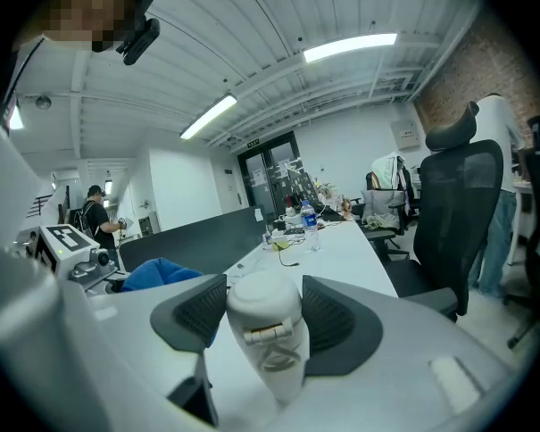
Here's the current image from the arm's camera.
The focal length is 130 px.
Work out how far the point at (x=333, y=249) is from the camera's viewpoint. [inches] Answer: About 21.9 inches
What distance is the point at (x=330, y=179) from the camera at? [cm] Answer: About 306.1 centimeters
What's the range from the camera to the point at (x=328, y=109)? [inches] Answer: About 93.2 inches
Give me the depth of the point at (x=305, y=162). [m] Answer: About 3.240 meters
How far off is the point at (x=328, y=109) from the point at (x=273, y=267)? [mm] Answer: About 3391 millimeters
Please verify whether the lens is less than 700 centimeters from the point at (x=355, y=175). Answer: Yep
